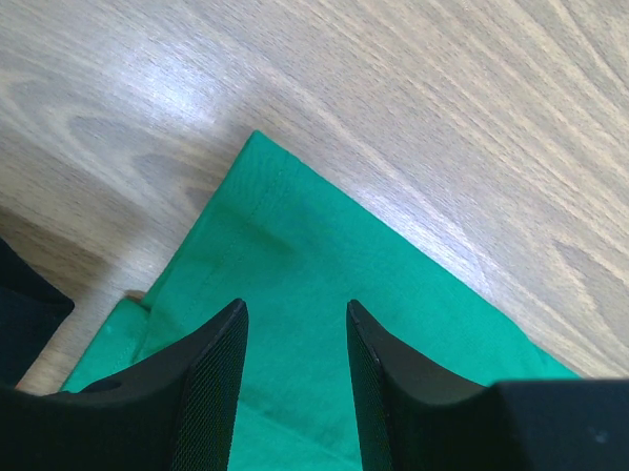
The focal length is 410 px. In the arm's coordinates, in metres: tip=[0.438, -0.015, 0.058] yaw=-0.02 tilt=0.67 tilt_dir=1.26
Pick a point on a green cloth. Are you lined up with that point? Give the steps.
Green cloth: pixel (280, 242)
Where the gripper would land if it went straight down: (279, 279)
Offset right in the image: about 0.001 m
Offset up in the image: about 0.017 m
Image right, in the arm's axes = (cos(yaw), sin(yaw)) = (cos(-0.02), sin(-0.02)) = (1.000, -0.020)
Image up, in the arm's axes = (-sin(yaw), cos(yaw)) = (0.020, 1.000)
Move = offset right * image right + offset up * image up = 0.001 * (1.000, -0.020) + 0.017 * (0.020, 1.000) = (0.001, 0.017) m
New position = tip + move = (0.438, -0.015) + (0.001, 0.017) = (0.439, 0.002) m
Distance to move = sqrt(0.001^2 + 0.017^2) = 0.017 m
Lined up (within 0.02 m)? 0.017 < 0.02, so yes
